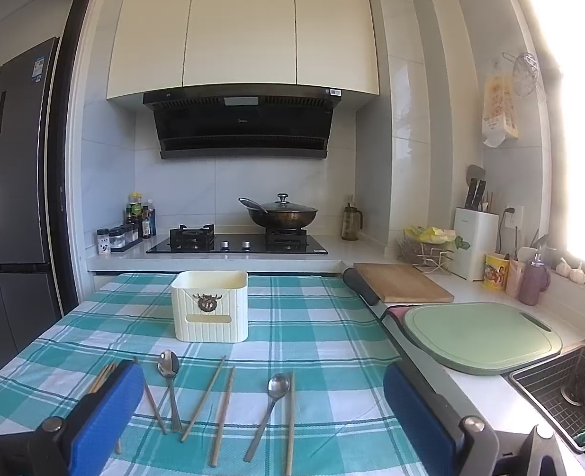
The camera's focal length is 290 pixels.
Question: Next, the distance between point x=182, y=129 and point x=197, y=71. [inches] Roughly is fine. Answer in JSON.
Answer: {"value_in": 13}

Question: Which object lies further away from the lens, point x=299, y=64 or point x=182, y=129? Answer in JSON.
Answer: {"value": "point x=182, y=129"}

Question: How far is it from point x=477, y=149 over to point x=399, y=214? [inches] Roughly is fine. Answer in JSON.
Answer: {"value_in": 18}

